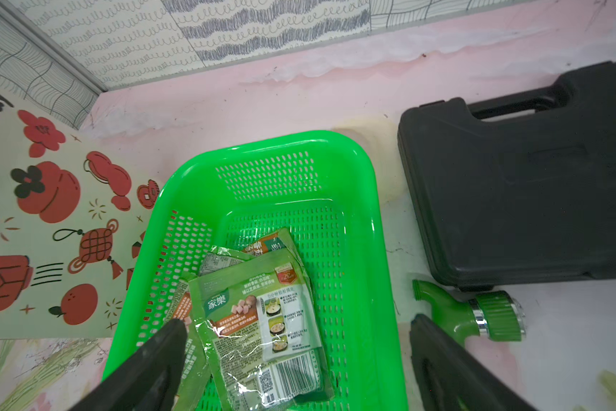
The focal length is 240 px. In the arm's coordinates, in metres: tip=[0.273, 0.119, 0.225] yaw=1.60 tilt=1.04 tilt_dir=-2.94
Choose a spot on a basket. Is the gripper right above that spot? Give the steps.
Basket: pixel (363, 223)
Where the gripper would land: (349, 342)
Gap right in the picture ≈ 0.032 m
Gap up in the picture ≈ 0.088 m
Picture right, in the arm's axes = (cos(yaw), sin(yaw)) = (cos(1.60), sin(1.60)) = (-0.029, 1.000)
Picture up, in the arm's axes = (-sin(yaw), cos(yaw)) = (-1.000, -0.029)
Move = gap right × picture right + gap up × picture up = 0.032 × (-0.029, 1.000) + 0.088 × (-1.000, -0.029) = (-0.089, 0.029) m
Goal = tip + move = (0.273, 0.119) + (-0.089, 0.029) = (0.184, 0.148) m
Length of the move = √((-0.089)² + 0.029²) = 0.094 m
Lined up (within 0.02 m)? 0.094 ≥ 0.02, so no
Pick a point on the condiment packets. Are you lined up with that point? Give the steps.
Condiment packets: pixel (262, 316)
Where the gripper would land: (349, 342)
Gap right in the picture ≈ -0.086 m
Gap up in the picture ≈ 0.022 m
Picture right, in the arm's axes = (cos(yaw), sin(yaw)) = (cos(1.60), sin(1.60)) = (-0.029, 1.000)
Picture up, in the arm's axes = (-sin(yaw), cos(yaw)) = (-1.000, -0.029)
Move = gap right × picture right + gap up × picture up = -0.086 × (-0.029, 1.000) + 0.022 × (-1.000, -0.029) = (-0.020, -0.087) m
Goal = tip + move = (0.273, 0.119) + (-0.020, -0.087) = (0.253, 0.032) m
Length of the move = √((-0.020)² + (-0.087)²) = 0.089 m
Lined up (within 0.02 m)? 0.089 ≥ 0.02, so no
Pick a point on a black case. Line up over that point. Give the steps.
Black case: pixel (512, 185)
Where the gripper would land: (349, 342)
Gap right in the picture ≈ 0.166 m
Gap up in the picture ≈ 0.113 m
Picture right, in the arm's axes = (cos(yaw), sin(yaw)) = (cos(1.60), sin(1.60)) = (-0.029, 1.000)
Picture up, in the arm's axes = (-sin(yaw), cos(yaw)) = (-1.000, -0.029)
Move = gap right × picture right + gap up × picture up = 0.166 × (-0.029, 1.000) + 0.113 × (-1.000, -0.029) = (-0.118, 0.163) m
Goal = tip + move = (0.273, 0.119) + (-0.118, 0.163) = (0.155, 0.282) m
Length of the move = √((-0.118)² + 0.163²) = 0.201 m
Lined up to begin with (within 0.02 m)? 0.201 ≥ 0.02, so no
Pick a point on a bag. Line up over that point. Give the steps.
Bag: pixel (28, 211)
Where the gripper would land: (349, 342)
Gap right in the picture ≈ -0.248 m
Gap up in the picture ≈ 0.088 m
Picture right, in the arm's axes = (cos(yaw), sin(yaw)) = (cos(1.60), sin(1.60)) = (-0.029, 1.000)
Picture up, in the arm's axes = (-sin(yaw), cos(yaw)) = (-1.000, -0.029)
Move = gap right × picture right + gap up × picture up = -0.248 × (-0.029, 1.000) + 0.088 × (-1.000, -0.029) = (-0.081, -0.251) m
Goal = tip + move = (0.273, 0.119) + (-0.081, -0.251) = (0.192, -0.132) m
Length of the move = √((-0.081)² + (-0.251)²) = 0.264 m
Lined up to begin with (within 0.02 m)? 0.264 ≥ 0.02, so no
